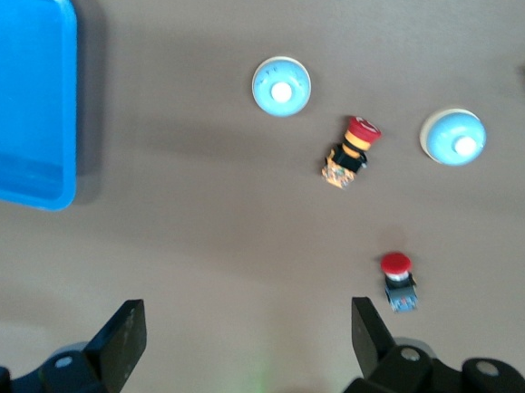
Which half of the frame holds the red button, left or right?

right

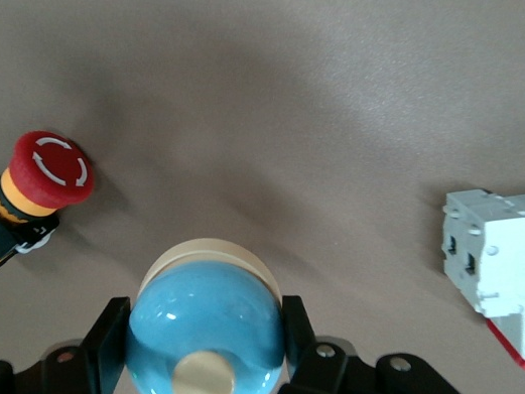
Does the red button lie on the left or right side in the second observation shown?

left

